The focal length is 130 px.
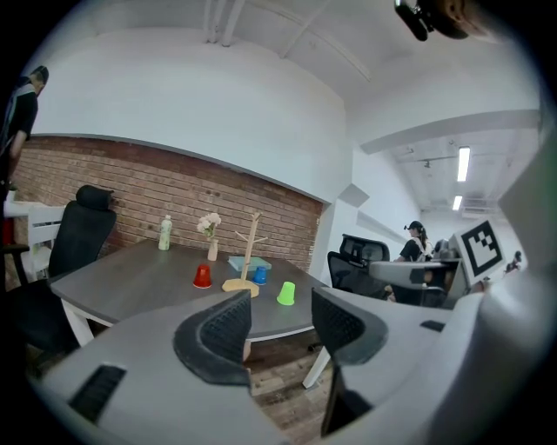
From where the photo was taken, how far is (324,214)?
138.9 cm

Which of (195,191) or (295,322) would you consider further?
(195,191)

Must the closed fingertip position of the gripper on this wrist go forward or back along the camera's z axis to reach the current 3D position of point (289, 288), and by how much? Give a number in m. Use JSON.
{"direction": "forward", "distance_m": 0.389}

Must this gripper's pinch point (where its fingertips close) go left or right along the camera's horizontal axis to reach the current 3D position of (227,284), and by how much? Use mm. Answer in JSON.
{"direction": "left", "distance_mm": 231}

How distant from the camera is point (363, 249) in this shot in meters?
0.684

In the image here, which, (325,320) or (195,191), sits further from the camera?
(195,191)

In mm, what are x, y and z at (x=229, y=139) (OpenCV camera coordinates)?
(-372, -616, 840)

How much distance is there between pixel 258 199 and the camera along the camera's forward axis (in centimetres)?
111.4

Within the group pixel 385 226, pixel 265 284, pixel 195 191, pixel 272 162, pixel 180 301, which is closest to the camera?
pixel 180 301

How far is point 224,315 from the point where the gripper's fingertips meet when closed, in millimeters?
61

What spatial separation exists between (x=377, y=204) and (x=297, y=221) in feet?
4.802

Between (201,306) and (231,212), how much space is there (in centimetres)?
102.6

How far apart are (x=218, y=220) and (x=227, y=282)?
1.310 ft

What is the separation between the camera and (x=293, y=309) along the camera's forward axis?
1.484 feet

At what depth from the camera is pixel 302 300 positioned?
536mm

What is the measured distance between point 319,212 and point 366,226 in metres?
1.092

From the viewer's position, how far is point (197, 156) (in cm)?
81.2

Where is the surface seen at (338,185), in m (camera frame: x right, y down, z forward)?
(0.619, -0.388, 1.278)

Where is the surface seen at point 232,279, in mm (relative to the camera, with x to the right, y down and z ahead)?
(-230, 280, 594)

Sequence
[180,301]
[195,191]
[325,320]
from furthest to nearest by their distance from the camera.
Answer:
[195,191] → [180,301] → [325,320]

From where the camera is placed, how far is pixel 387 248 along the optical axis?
24.72 inches

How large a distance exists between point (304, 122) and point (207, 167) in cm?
101.7

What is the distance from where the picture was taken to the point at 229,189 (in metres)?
1.001

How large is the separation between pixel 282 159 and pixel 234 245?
32.47 inches

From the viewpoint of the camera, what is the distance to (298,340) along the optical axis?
0.362 metres

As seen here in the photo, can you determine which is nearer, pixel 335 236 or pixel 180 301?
pixel 180 301

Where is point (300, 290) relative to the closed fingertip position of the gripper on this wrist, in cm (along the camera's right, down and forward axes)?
(10.1, 30.3, 52.4)
